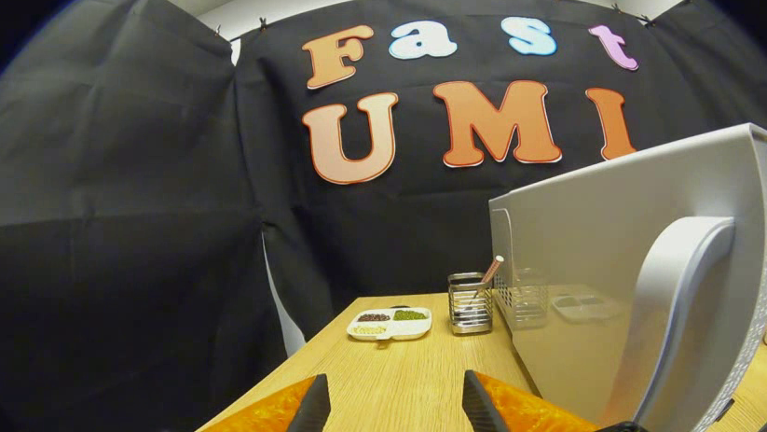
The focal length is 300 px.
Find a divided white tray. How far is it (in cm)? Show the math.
Position in the image: (397, 327)
Endpoints: (348, 325), (430, 322)
Apparent size = √((430 − 348)² + (325 − 322)²) = 82 px
Physical size ≈ 15.9 cm
Depth = focal length × physical size / apparent size = 300 × 15.9 / 82 = 58.2 cm
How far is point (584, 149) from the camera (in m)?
0.73
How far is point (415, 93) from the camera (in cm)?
81.0
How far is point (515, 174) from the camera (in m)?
0.80
